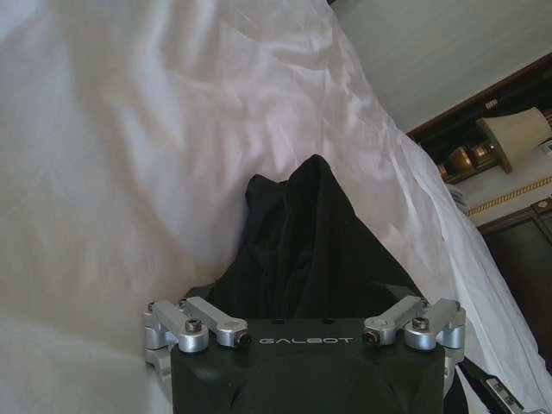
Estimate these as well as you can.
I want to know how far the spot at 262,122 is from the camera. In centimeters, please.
approx. 31.4 cm
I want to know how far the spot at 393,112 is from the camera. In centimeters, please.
approx. 353.4 cm
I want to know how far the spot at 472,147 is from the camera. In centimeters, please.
approx. 250.4 cm
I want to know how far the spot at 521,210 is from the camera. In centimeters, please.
approx. 205.8 cm
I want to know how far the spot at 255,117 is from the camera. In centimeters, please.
approx. 30.9 cm
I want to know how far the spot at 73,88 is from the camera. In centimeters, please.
approx. 16.5 cm
